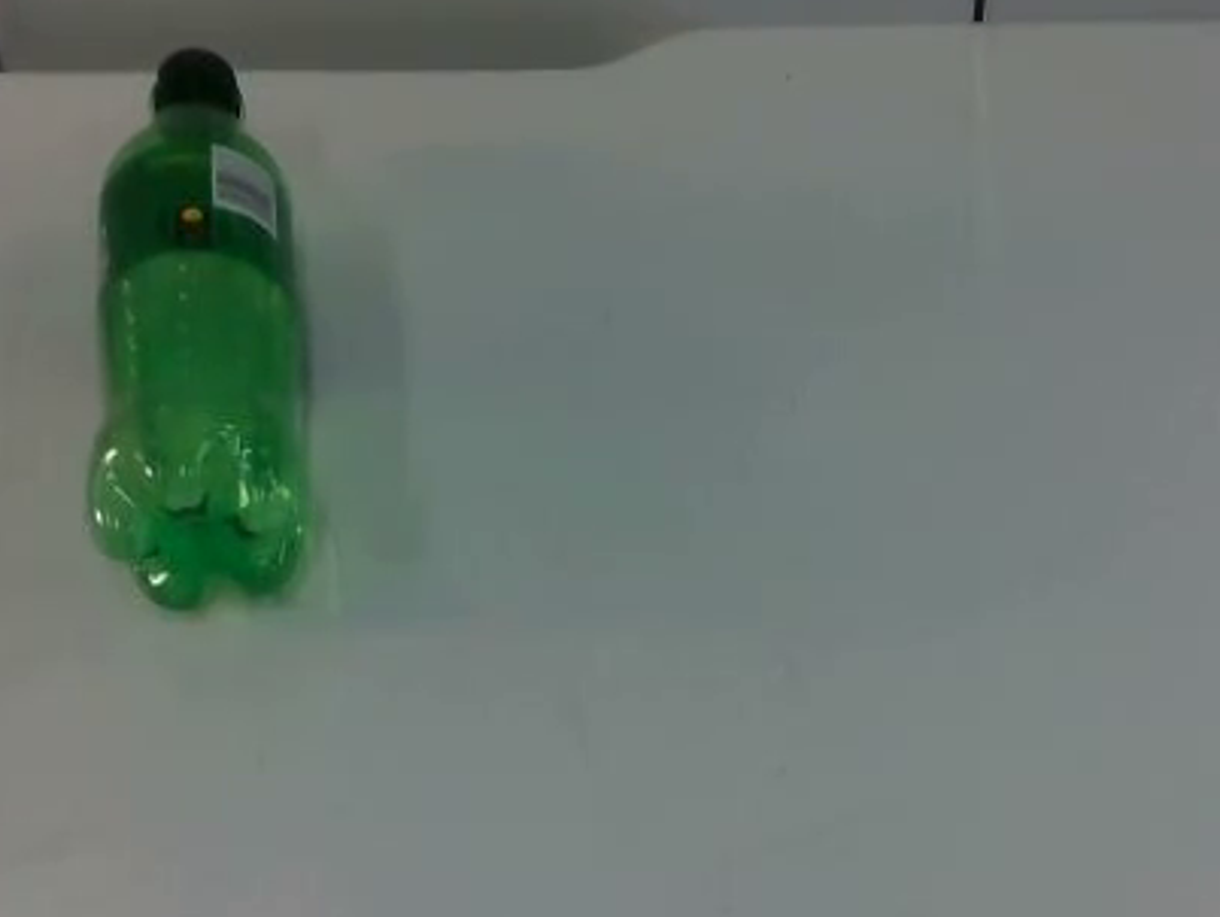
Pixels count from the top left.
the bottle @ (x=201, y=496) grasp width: 6.0 cm.
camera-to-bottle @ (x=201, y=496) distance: 51.4 cm.
